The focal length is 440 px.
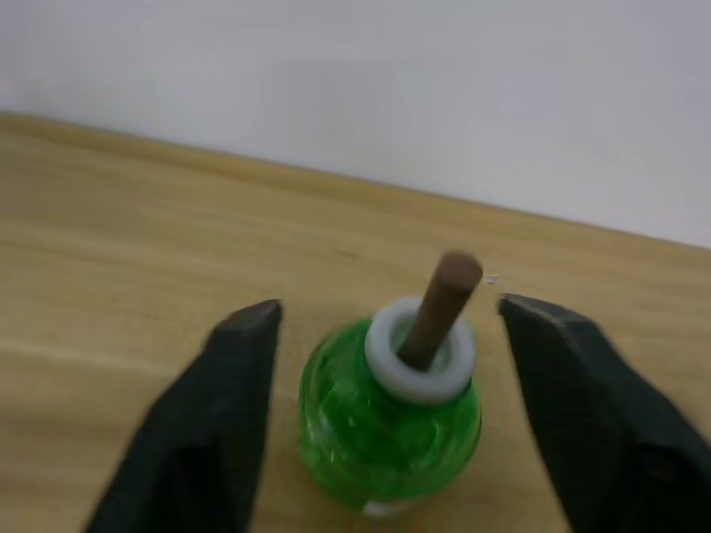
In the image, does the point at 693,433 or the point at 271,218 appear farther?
the point at 271,218

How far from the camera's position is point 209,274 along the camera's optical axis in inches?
5.37

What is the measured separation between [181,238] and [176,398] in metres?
0.09

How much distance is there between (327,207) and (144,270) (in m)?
0.07

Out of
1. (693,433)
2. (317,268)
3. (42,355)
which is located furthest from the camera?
(317,268)

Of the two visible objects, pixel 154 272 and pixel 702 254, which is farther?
pixel 702 254

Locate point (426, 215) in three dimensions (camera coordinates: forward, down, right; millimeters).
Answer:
(173, -20, 28)

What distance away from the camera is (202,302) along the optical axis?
0.427 ft

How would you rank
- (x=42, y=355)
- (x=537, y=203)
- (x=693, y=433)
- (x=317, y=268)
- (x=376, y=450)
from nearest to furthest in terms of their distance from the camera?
(x=693, y=433)
(x=376, y=450)
(x=42, y=355)
(x=317, y=268)
(x=537, y=203)

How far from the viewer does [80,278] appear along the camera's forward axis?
128mm

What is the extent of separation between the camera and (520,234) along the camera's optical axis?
17.6 centimetres

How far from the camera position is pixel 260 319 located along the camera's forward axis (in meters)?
0.09

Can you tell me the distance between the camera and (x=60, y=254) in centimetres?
13.2

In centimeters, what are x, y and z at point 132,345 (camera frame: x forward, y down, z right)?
(11.9, 2.2, -6.2)

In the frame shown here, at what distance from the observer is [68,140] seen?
0.532ft

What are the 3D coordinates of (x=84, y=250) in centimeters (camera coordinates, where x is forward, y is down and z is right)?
(13.4, -0.5, -8.5)

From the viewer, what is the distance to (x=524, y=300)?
0.311ft

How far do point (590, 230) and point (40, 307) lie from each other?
20.3 centimetres

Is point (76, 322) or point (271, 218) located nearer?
point (76, 322)

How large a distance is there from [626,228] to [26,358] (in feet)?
0.75

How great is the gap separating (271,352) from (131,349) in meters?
0.05

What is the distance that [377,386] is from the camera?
81mm

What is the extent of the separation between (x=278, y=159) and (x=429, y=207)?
0.07 m
